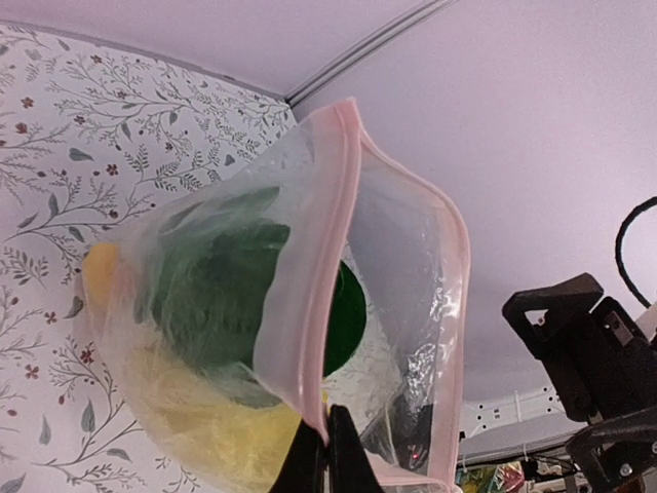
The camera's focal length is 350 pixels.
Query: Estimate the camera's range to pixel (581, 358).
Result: 7.1 inches
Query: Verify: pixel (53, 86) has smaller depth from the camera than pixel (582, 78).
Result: yes
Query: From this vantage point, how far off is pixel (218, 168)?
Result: 20.5 inches
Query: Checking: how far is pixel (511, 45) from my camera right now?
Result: 23.3 inches
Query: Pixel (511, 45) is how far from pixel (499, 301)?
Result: 21.5 inches
